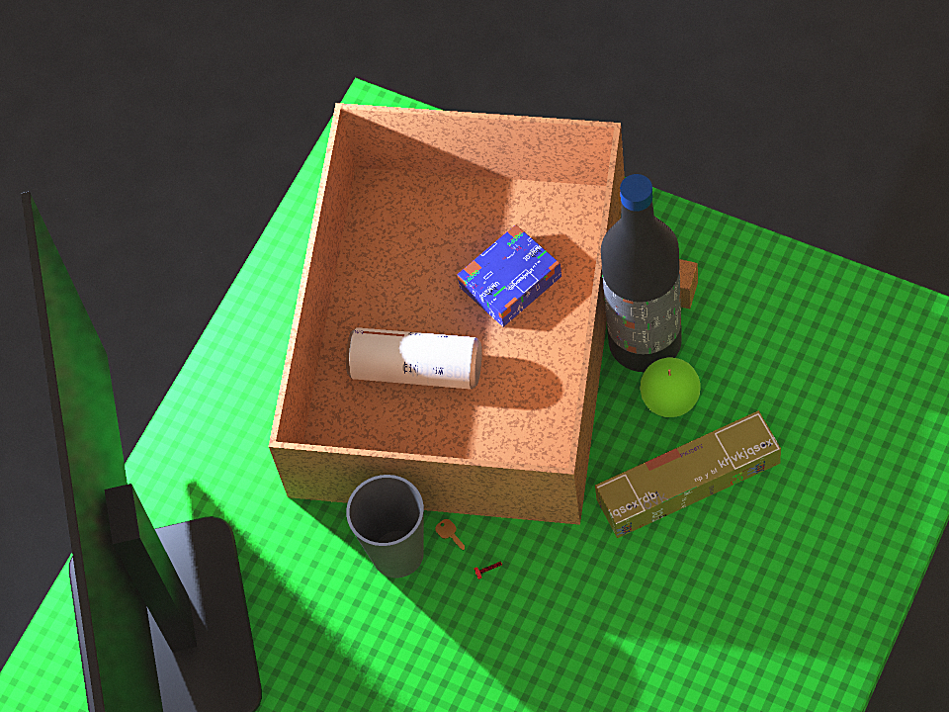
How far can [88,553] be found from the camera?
205.0 cm

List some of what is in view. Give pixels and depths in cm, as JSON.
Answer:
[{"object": "box", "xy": [688, 474], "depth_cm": 243.9}, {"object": "cup", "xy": [388, 523], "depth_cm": 246.0}]

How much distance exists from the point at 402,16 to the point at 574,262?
1298mm

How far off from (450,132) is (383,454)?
39.2 centimetres

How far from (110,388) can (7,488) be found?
3.661 feet

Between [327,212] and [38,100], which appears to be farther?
[38,100]

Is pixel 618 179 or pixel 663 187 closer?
pixel 618 179

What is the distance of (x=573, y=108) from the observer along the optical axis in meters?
3.70

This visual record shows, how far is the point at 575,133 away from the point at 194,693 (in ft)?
2.27

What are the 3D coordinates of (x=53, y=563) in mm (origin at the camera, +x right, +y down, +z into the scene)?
(-585, 288, 3429)

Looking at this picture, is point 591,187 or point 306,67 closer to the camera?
point 591,187

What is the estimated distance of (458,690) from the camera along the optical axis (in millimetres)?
2394

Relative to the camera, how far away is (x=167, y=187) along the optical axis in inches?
145.66

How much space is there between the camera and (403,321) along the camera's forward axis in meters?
2.59

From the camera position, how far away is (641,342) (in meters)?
2.48

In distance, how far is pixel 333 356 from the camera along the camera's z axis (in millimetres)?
2574

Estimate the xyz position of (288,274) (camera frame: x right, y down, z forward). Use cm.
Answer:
(-19.9, -8.7, 262.8)

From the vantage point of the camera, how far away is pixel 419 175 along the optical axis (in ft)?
8.75
